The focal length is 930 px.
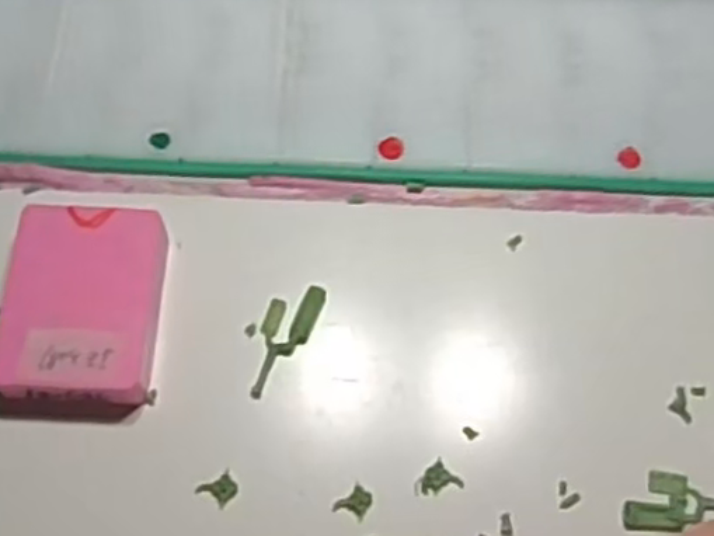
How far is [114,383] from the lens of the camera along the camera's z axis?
32.2 centimetres

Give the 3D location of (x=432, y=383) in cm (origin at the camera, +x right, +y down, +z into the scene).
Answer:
(2.8, 4.3, 34.3)

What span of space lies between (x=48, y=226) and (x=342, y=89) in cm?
13.1

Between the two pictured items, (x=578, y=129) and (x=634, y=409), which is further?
(x=578, y=129)

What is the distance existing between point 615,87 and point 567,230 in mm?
66

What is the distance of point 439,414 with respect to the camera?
0.337 meters

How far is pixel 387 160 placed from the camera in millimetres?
376

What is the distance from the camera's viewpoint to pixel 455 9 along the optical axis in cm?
39.9

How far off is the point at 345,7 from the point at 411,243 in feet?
0.366

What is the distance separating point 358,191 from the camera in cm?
37.6

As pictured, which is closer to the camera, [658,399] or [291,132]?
[658,399]

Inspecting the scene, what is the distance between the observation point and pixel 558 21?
1.305 feet

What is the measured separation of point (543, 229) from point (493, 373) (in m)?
0.065

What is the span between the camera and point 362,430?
1.093ft

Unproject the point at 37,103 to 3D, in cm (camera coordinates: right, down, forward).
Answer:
(-13.2, -6.8, 38.0)

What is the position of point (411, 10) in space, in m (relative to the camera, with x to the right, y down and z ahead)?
(0.024, -0.111, 0.400)

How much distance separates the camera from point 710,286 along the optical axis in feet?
1.184

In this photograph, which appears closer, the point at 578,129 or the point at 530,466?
the point at 530,466

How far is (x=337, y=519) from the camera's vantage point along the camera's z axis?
320mm

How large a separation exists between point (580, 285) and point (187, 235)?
15.5 cm

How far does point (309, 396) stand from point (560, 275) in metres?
0.109
